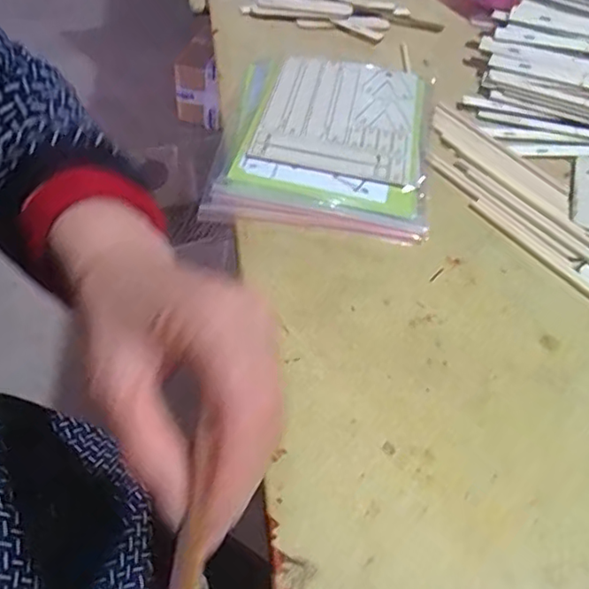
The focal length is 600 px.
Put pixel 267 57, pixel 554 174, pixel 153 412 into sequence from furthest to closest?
pixel 267 57 > pixel 554 174 > pixel 153 412

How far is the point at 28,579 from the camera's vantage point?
35.2 cm

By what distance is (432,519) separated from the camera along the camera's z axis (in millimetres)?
297

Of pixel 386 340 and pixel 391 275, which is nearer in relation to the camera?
pixel 386 340

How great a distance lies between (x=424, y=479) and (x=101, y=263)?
0.19 meters

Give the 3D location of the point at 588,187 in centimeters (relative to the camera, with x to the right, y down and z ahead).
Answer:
(24.0, -8.7, 49.1)

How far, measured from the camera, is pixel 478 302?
40.2cm

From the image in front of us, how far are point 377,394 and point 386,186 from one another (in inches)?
7.35

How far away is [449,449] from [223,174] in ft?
0.83

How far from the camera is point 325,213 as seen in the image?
1.432 ft

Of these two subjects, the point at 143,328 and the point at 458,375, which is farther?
the point at 458,375

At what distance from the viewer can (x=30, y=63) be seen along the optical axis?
1.209 feet

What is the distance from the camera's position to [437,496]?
306 mm

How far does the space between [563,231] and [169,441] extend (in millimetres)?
354

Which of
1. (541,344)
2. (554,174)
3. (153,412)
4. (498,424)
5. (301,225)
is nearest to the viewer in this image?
(153,412)

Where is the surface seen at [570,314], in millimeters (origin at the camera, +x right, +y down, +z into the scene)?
(184, 13, 400)

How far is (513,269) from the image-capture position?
0.43 m

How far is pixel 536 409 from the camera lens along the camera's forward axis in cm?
34.6

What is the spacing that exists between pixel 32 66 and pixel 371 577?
13.64 inches

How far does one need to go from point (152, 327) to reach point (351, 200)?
0.855 feet

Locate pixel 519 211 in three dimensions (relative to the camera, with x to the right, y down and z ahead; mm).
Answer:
(173, -64, 462)

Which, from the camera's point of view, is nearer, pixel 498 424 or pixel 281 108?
pixel 498 424

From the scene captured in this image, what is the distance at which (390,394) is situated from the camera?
0.34m
